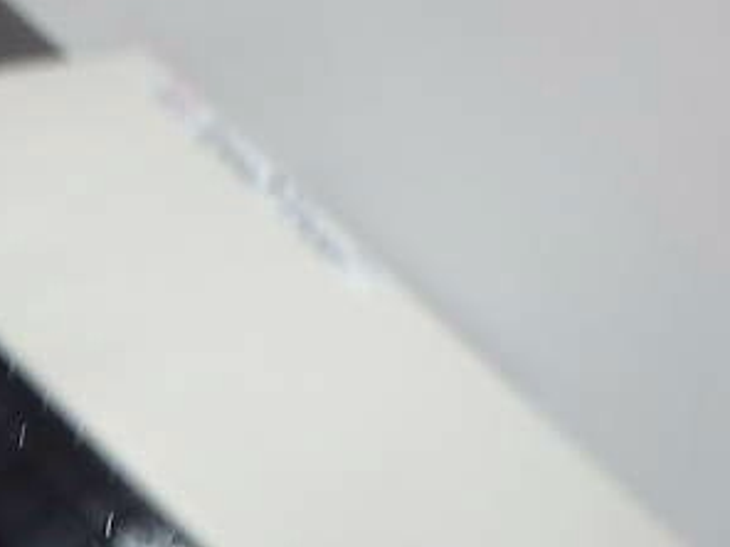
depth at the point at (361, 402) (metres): 0.439
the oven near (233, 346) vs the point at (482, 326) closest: oven near (233, 346)
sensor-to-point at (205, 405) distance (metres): 0.390
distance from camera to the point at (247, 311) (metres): 0.443
